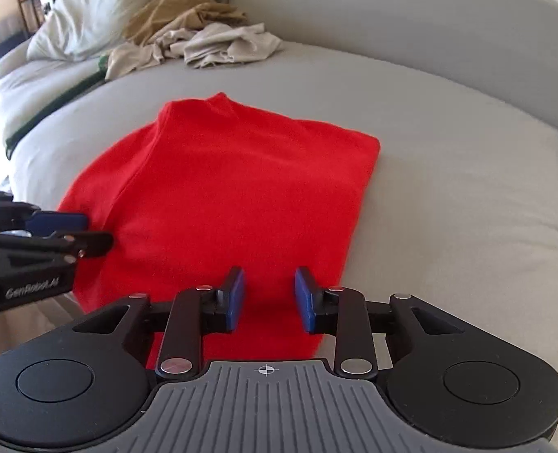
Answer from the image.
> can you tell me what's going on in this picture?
a black robot gripper is over a folded piece of bright red fabric on a pale surface, with another gripper reaching in from the left and some beige cloth in the back.
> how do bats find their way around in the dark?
many of them make high-pitched calls and listen for the echoes.
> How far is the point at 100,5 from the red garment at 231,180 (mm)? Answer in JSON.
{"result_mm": 970}
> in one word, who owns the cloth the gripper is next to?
unknown
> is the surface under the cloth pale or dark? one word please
pale
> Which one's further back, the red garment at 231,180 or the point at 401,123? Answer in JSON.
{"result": "point at 401,123"}
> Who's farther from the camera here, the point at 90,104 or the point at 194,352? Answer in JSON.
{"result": "point at 90,104"}
